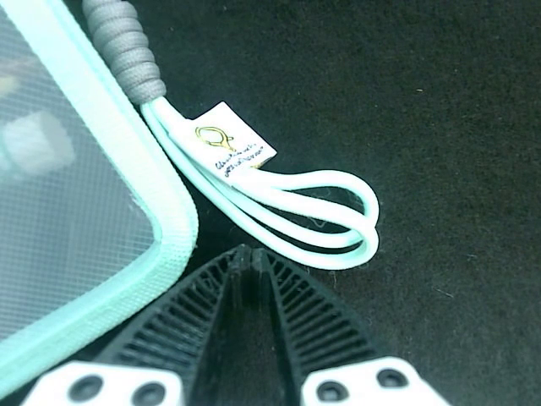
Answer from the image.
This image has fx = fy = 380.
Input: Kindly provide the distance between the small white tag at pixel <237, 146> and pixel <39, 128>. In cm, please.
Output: Around 7.2 cm, point to point.
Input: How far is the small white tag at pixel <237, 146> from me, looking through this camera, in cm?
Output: Looks like 14.0 cm.
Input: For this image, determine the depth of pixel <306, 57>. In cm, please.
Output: Around 15.8 cm.
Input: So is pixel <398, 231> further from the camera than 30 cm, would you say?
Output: nope
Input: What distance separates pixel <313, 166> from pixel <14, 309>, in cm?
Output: 12.1 cm or so.
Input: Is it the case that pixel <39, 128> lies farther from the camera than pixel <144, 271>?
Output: yep
